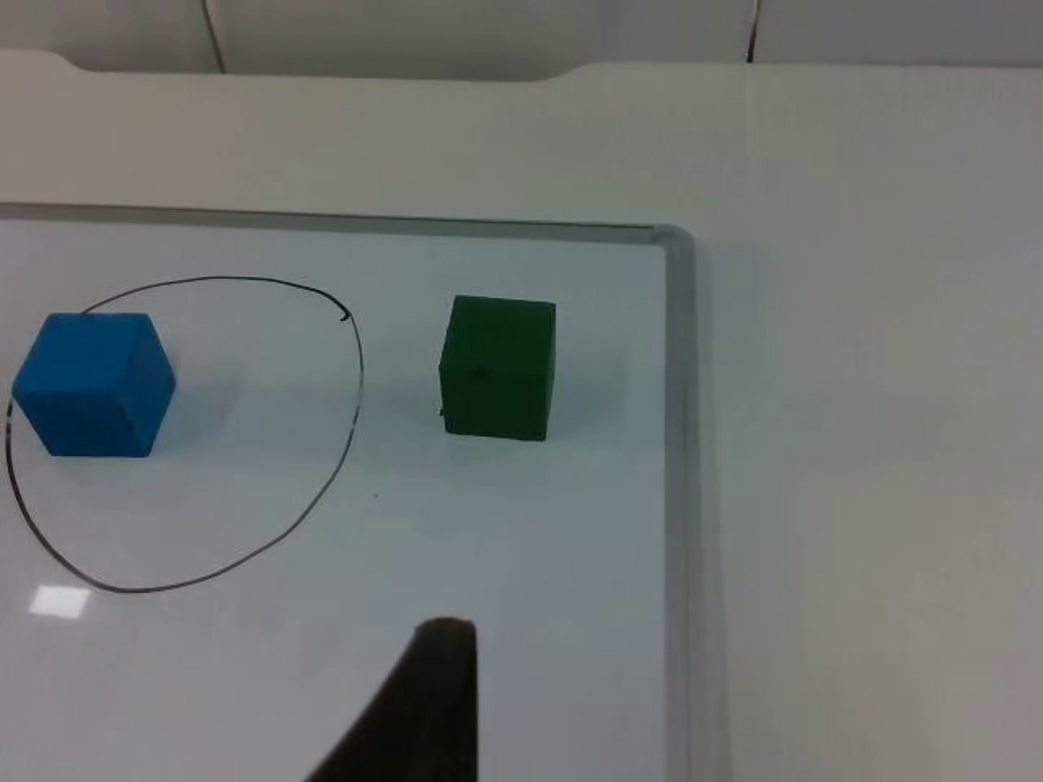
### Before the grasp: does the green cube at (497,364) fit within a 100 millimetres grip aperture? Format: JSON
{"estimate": true}

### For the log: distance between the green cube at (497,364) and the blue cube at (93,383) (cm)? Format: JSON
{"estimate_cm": 18.2}

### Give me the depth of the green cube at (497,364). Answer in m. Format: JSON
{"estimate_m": 0.449}

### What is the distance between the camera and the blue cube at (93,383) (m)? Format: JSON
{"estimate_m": 0.450}

